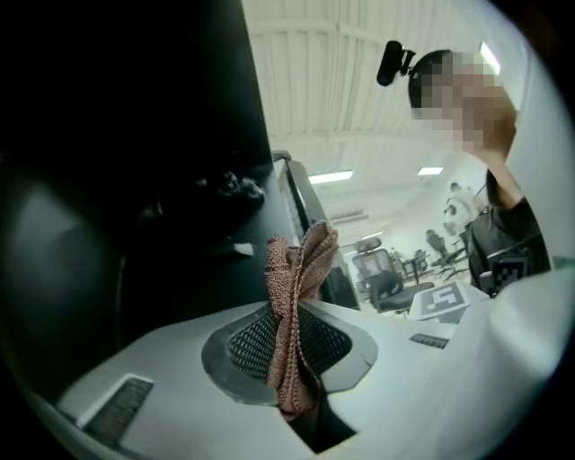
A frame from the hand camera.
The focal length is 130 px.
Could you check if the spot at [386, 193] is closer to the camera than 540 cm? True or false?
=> True
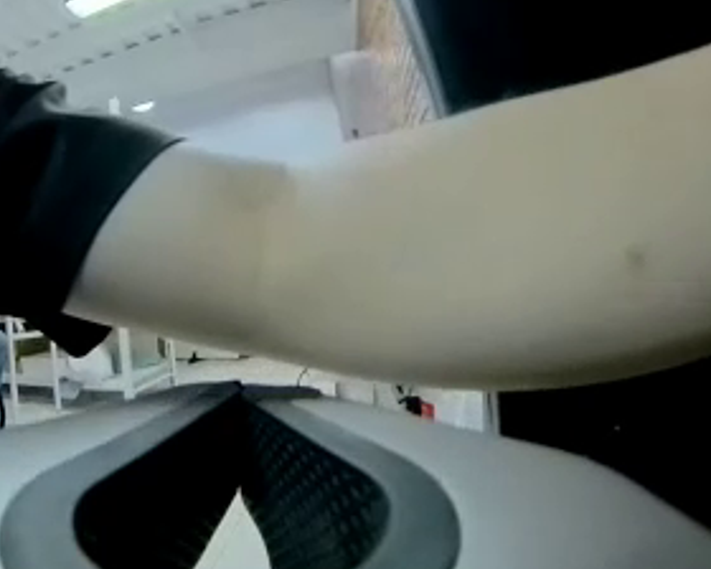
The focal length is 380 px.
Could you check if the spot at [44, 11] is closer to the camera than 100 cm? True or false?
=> False
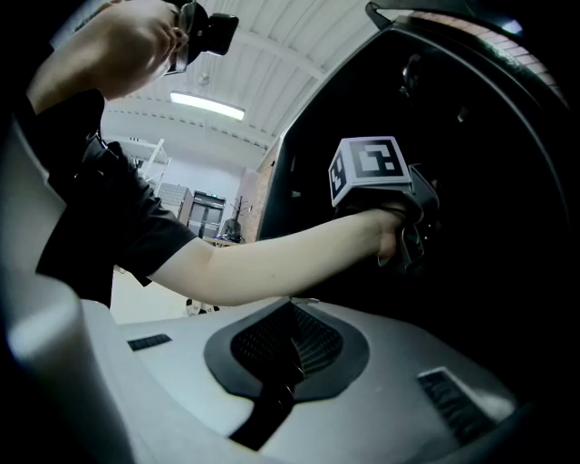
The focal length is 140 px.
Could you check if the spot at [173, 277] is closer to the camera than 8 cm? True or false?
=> False
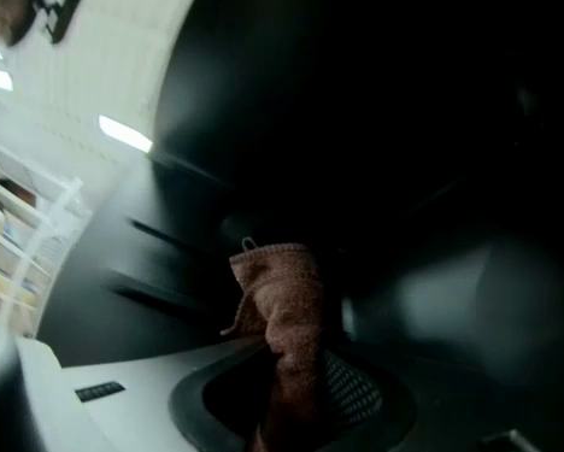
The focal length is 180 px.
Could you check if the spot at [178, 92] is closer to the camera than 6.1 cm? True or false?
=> False
